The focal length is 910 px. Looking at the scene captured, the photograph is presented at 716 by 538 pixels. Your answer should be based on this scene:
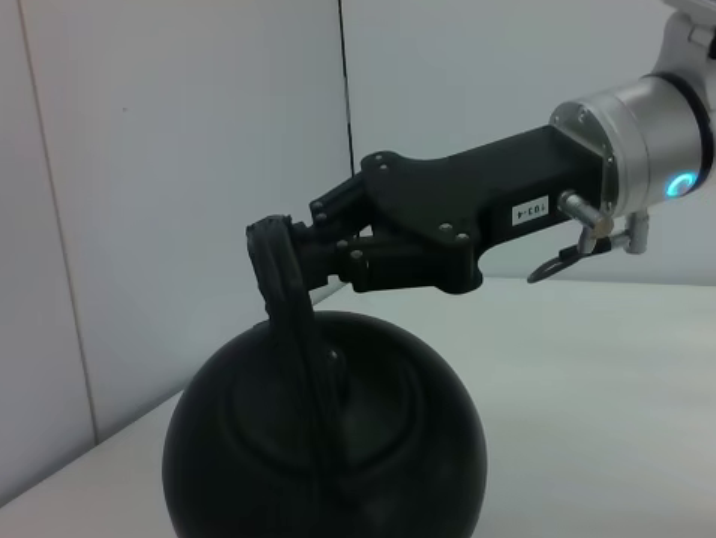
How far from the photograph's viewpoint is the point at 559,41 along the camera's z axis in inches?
31.95

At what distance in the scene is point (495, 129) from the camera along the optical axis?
854 millimetres

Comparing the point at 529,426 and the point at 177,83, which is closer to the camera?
the point at 529,426

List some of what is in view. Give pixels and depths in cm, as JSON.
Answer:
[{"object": "desk", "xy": [650, 438], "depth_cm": 54.3}, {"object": "handle", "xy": [283, 279], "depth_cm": 32.6}, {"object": "teapot", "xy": [324, 475], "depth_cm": 32.2}]

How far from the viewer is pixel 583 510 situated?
18.52 inches

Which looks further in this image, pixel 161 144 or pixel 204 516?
pixel 161 144

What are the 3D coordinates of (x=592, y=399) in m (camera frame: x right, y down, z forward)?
(0.154, 0.086, 0.603)

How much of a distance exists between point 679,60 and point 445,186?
0.11 metres

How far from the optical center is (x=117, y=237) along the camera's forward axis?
0.62 metres

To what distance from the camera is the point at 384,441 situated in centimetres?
32.8

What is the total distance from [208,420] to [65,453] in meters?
0.29

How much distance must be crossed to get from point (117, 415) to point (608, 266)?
47.3 cm

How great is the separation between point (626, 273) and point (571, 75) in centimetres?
18.8

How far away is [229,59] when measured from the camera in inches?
28.65

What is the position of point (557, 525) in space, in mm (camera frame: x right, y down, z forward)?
(100, 129, 458)

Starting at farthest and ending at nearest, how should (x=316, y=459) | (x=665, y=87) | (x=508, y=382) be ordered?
1. (x=508, y=382)
2. (x=665, y=87)
3. (x=316, y=459)

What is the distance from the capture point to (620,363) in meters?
0.66

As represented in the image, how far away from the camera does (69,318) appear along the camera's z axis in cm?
58.9
